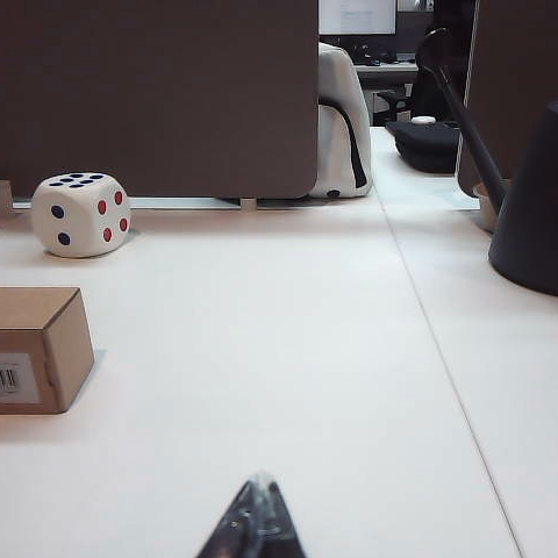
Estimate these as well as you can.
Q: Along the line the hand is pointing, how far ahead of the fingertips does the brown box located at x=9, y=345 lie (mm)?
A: ~205mm
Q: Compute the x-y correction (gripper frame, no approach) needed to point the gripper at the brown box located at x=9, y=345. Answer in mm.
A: left 190mm and down 137mm
